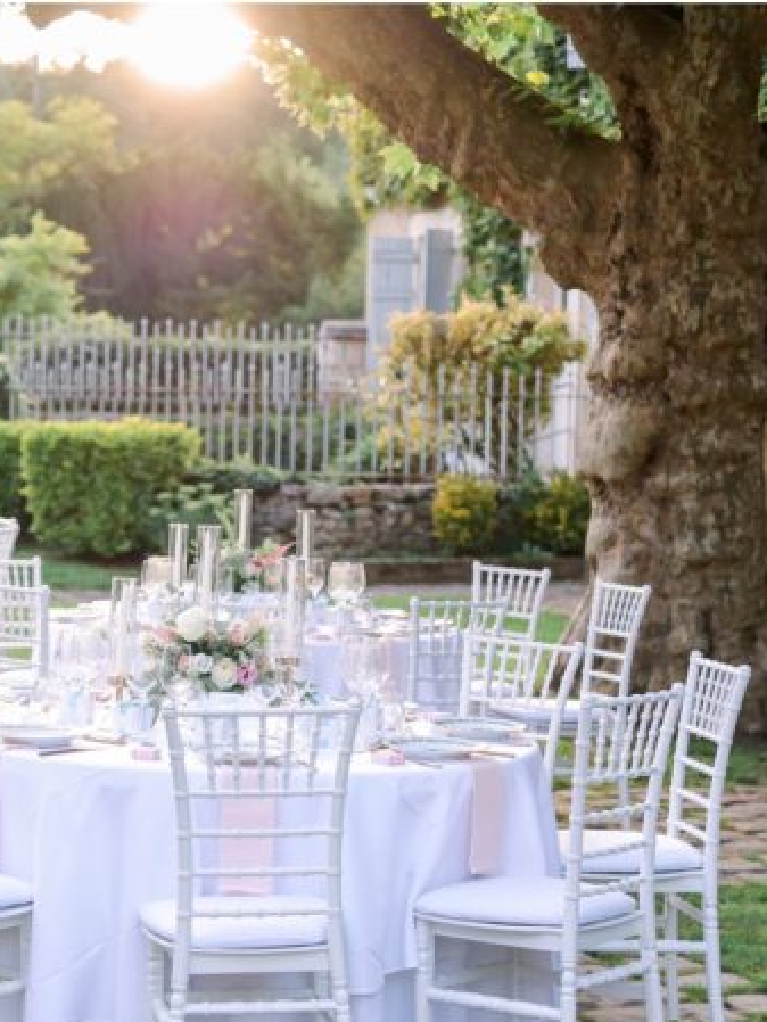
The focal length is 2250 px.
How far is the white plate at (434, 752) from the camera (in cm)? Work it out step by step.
Edge pixels: (398, 750), (472, 750)
Physical size ≈ 19.5 cm
Size in the image = 472 - 398 = 74 px
Depth = focal length × physical size / size in the image = 2250 × 19.5 / 74 = 592.9 cm
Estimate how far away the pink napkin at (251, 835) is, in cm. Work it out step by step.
Edge pixels: (251, 788), (246, 895)
Physical size ≈ 26.6 cm
Size in the image = √((251 - 246)² + (895 - 788)²) = 107 px
Depth = focal length × physical size / size in the image = 2250 × 26.6 / 107 = 559.3 cm
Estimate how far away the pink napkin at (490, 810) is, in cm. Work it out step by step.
Edge pixels: (490, 757), (485, 875)
Physical size ≈ 30.5 cm
Size in the image = √((490 - 485)² + (875 - 757)²) = 118 px
Depth = focal length × physical size / size in the image = 2250 × 30.5 / 118 = 581.6 cm
